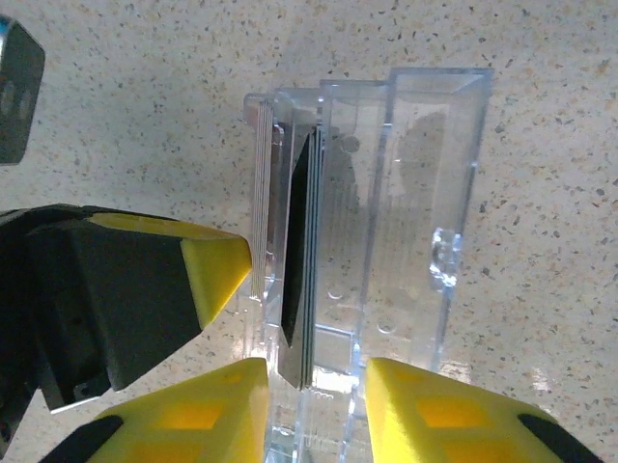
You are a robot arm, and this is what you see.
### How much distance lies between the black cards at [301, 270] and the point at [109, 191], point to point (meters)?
roughly 0.183 meters

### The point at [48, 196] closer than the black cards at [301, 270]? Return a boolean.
false

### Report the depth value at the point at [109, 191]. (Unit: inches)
It's 9.8 inches away.

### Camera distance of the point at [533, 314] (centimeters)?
18.3 centimeters or so.

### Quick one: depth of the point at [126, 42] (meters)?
Around 0.221 meters.

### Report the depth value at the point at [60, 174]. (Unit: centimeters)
25.8 centimeters from the camera.

